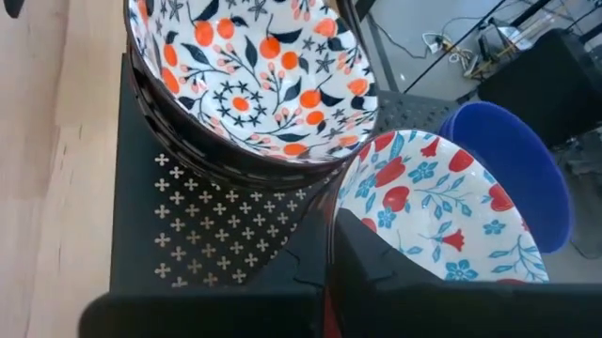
How much distance separates the camera from pixel column 582, row 205 (cm)? A rough figure will do. Don't use digits.
two hundred twenty-two centimetres
Pixel column 78, row 266 — depth (cm)? A rough figure will do. Don't use digits.
twenty-five centimetres
Quick one: depth of pixel column 73, row 132 (cm)? A rough figure will do. Don't use digits.
twenty-nine centimetres
Which is closest to the camera between pixel column 233, row 29 and pixel column 508, row 43?
pixel column 233, row 29
What depth would a depth sensor at the camera report for pixel column 378, row 69 (cm)? A rough figure will do. Don't use digits.
one hundred ninety-one centimetres
Has pixel column 184, row 19 got more than 8.3 centimetres of space between it and the camera? Yes or no?
yes
